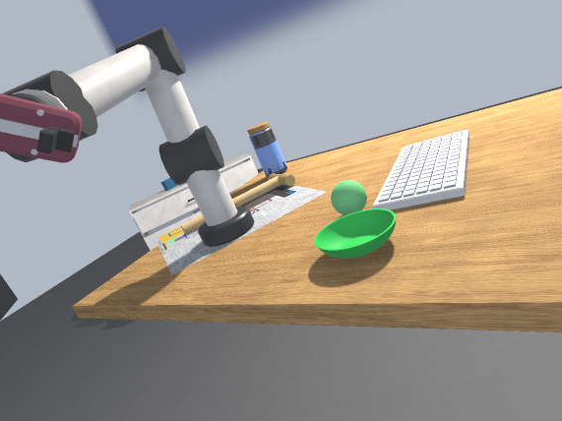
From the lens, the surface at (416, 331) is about 163 cm away.
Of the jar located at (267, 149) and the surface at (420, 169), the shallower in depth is the surface at (420, 169).
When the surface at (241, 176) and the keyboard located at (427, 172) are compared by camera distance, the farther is the surface at (241, 176).
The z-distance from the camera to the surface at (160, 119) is 73 cm.
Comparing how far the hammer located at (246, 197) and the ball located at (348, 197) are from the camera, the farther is the hammer.
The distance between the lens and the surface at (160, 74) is 71 cm.
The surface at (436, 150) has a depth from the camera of 72 cm.
